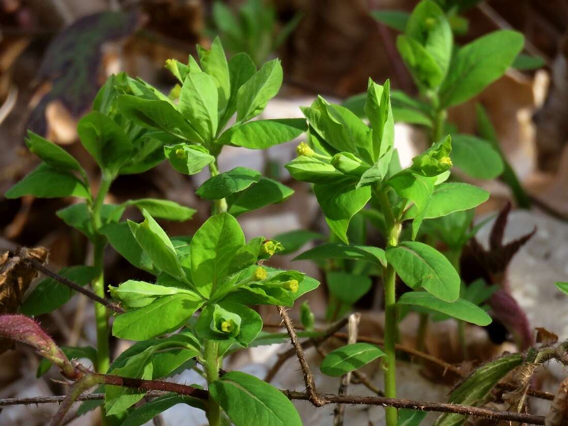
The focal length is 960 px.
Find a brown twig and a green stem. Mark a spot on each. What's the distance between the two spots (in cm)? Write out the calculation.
Brown twig: pixel (301, 359), depth: about 35.8 cm
Green stem: pixel (101, 278), depth: about 41.4 cm
Gap across the image: about 8.9 cm
Depth gap = 41.4 - 35.8 = 5.6 cm
Distance = sqrt(gap across the image^2 + depth gap^2) = sqrt(8.9^2 + 5.6^2) = 10.5 cm
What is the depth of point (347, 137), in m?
0.36
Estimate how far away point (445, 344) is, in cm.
52.0
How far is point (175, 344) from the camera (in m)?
0.36
